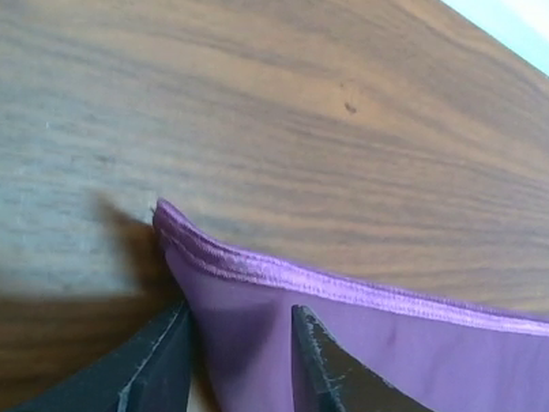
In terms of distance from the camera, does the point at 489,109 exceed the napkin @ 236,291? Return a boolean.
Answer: True
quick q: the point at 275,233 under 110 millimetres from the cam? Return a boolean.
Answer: False
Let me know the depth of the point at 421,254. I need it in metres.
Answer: 0.231 metres.
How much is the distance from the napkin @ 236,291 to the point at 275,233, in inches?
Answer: 1.1 inches.
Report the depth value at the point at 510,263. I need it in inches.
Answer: 11.4 inches.
